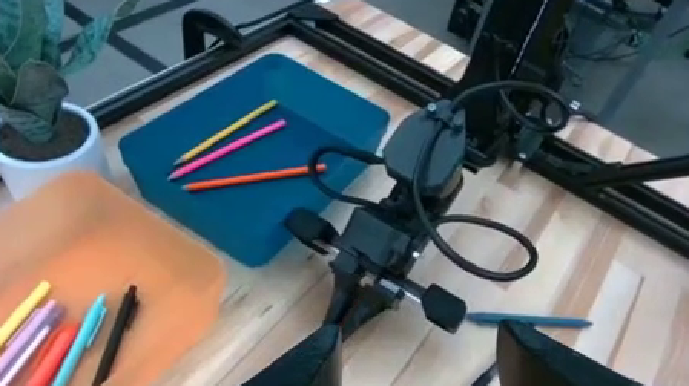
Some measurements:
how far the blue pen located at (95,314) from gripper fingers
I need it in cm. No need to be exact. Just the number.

42

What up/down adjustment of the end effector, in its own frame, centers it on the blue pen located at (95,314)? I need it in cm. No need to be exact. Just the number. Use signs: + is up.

-14

